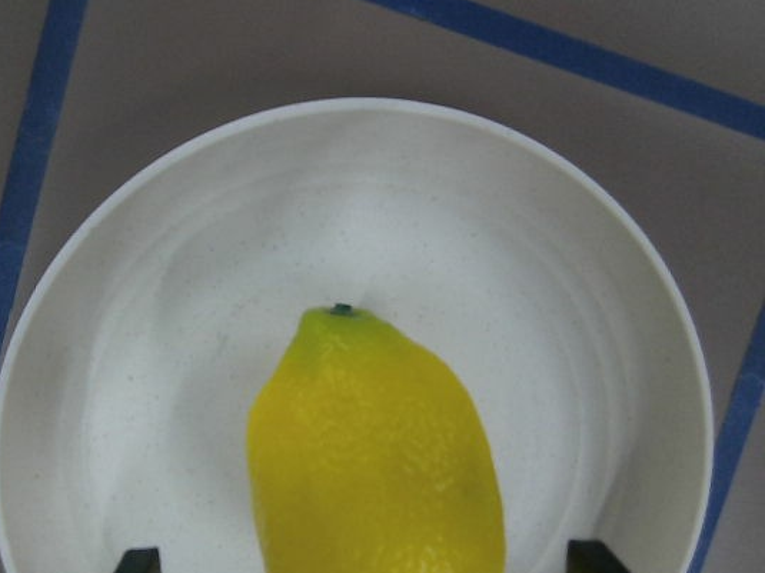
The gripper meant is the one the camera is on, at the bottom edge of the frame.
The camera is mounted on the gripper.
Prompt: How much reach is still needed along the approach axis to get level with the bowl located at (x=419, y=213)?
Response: 0.042 m

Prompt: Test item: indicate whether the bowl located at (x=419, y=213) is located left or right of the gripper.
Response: right

